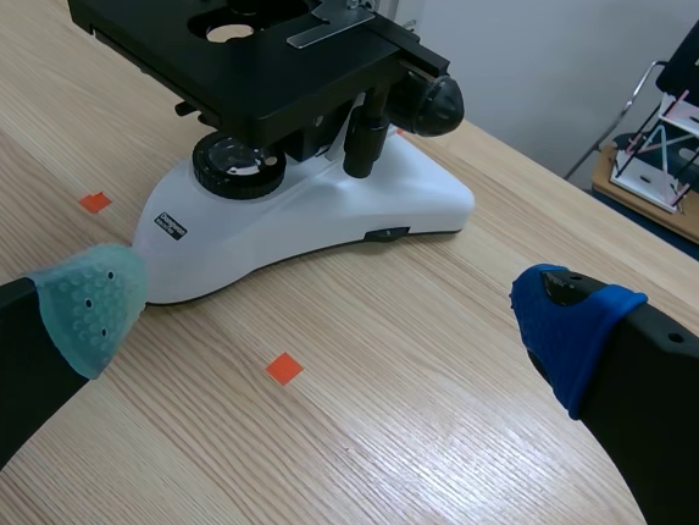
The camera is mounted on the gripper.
Looking at the microscope seen at x=332, y=211 and the spot at x=247, y=501, what sits nearer the lens is the spot at x=247, y=501.
Along the camera's viewing axis, the spot at x=484, y=394 is 359 mm out.
Measured point to point, the spot at x=484, y=394 and the microscope seen at x=332, y=211 are 182 mm apart.
Taking the spot at x=422, y=437 as the reference, the spot at x=564, y=82 is farther away by 950 mm.
Seen from the camera, the spot at x=55, y=31 lies at a depth of 537 mm.
The spot at x=622, y=204 lies at roughly 1062 mm from the camera.
As far as I can tell, the spot at x=381, y=134 is 323 mm from the camera.
Between the spot at x=55, y=31 and the spot at x=564, y=82, the distance is 1198 mm.
